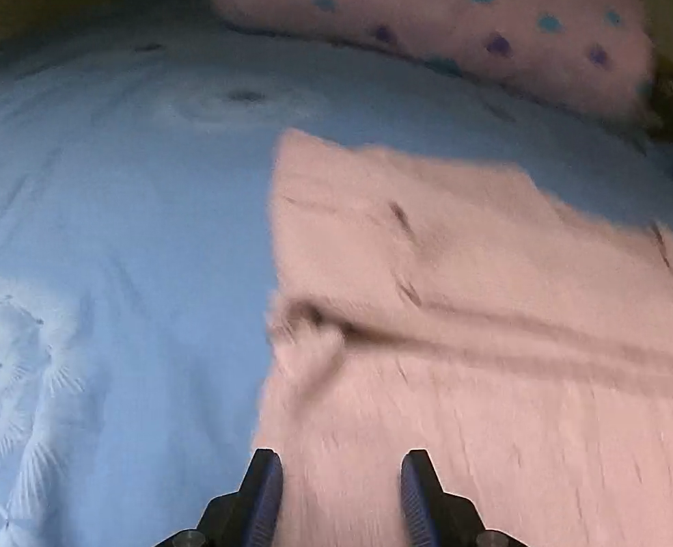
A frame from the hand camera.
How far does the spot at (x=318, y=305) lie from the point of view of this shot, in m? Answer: Approx. 0.161 meters.
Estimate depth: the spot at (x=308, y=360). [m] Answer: Approx. 0.147 meters.
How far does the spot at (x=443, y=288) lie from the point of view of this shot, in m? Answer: Approx. 0.184 meters.
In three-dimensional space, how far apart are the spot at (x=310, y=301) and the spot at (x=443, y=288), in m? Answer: Approx. 0.062 meters.
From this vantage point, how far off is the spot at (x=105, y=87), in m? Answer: Approx. 0.426 meters.
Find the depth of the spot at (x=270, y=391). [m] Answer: Approx. 0.138 meters.
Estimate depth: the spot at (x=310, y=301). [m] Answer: Approx. 0.162 meters.
